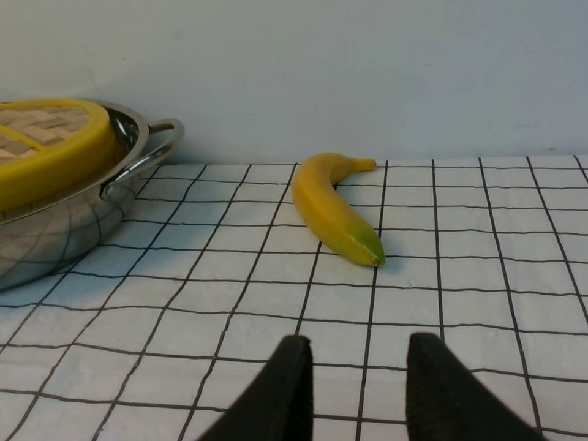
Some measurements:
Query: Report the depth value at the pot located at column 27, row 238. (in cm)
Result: about 40.5 centimeters
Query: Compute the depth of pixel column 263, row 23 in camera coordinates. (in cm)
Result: about 50.8 centimeters
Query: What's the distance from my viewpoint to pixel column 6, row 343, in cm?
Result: about 39.0 centimeters
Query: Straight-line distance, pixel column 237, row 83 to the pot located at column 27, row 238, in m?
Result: about 0.242 meters
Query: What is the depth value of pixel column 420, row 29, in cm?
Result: about 48.5 centimeters
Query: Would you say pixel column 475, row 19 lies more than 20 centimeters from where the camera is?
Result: yes
